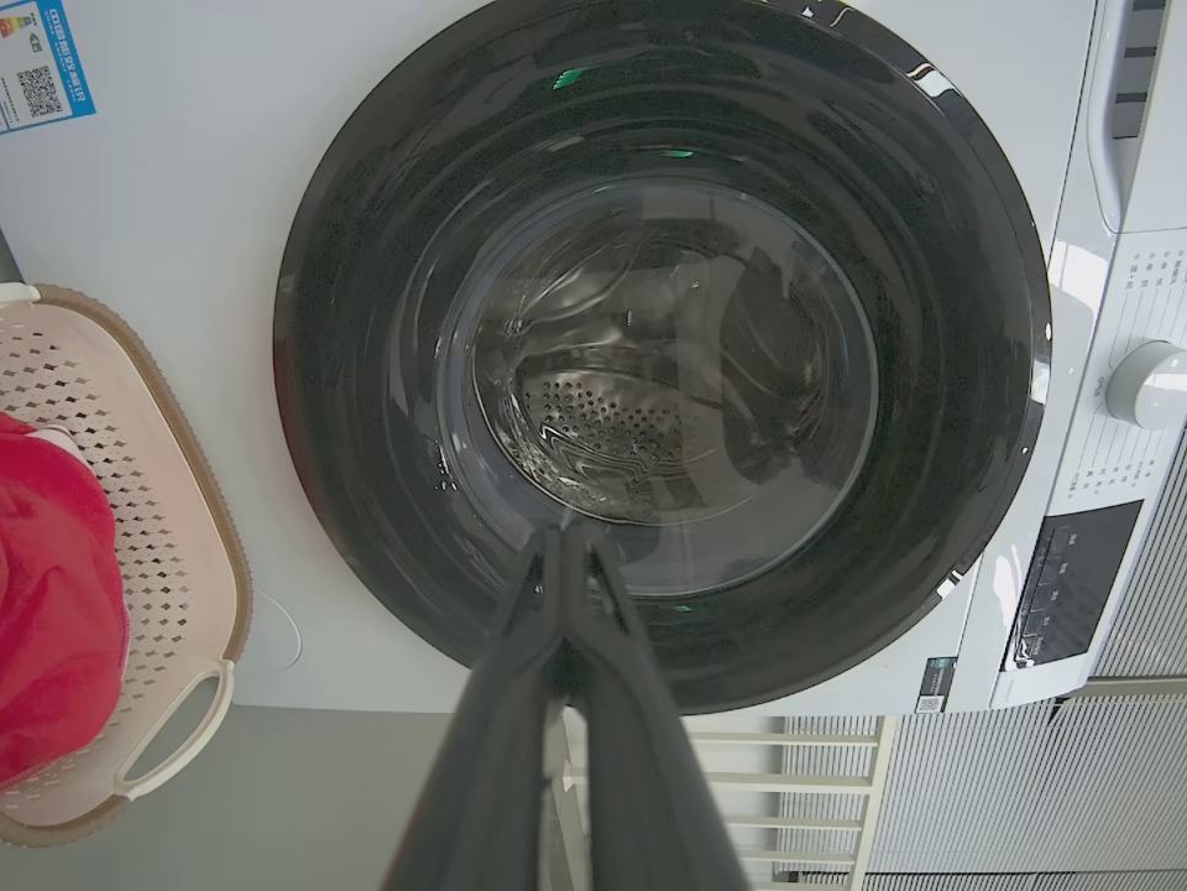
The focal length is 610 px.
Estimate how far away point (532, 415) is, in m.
0.432
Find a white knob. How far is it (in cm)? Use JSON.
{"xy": [1154, 384], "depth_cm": 33.4}
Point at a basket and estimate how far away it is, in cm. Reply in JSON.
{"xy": [205, 531], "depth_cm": 42.9}
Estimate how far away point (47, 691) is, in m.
0.308
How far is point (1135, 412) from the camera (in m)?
0.342
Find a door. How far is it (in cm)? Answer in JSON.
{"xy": [967, 408], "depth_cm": 33.1}
